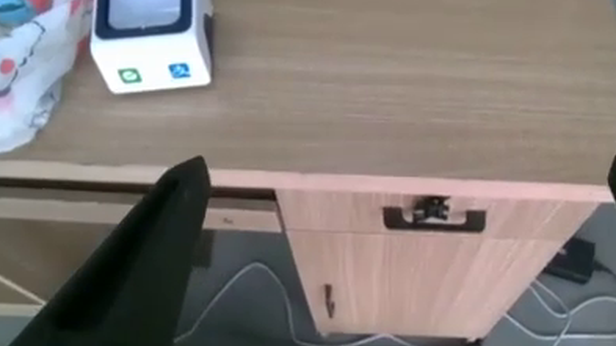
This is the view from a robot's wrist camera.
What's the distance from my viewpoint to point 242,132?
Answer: It's about 17.6 in away.
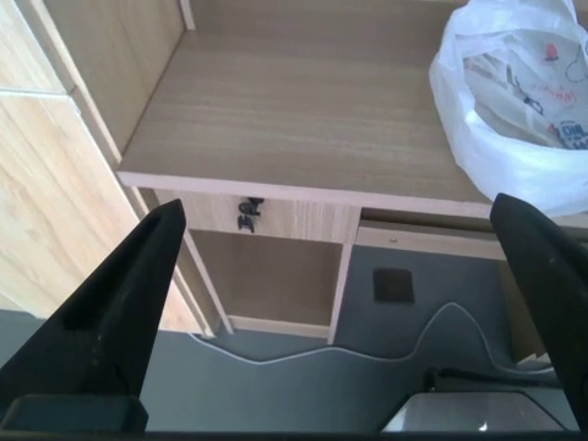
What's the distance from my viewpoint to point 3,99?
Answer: It's about 16.7 in away.
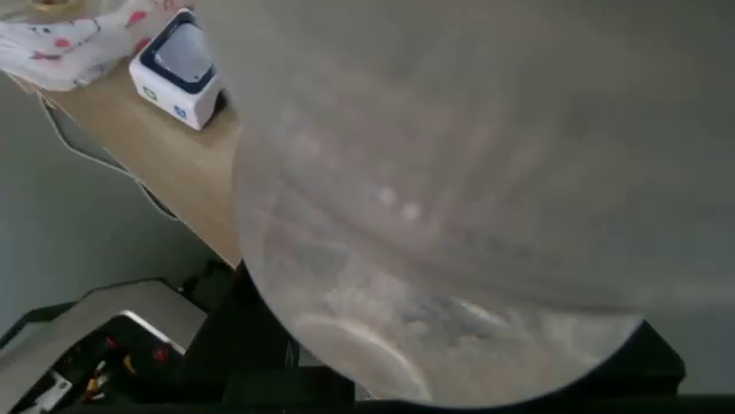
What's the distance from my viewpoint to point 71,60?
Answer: It's about 16.6 in away.
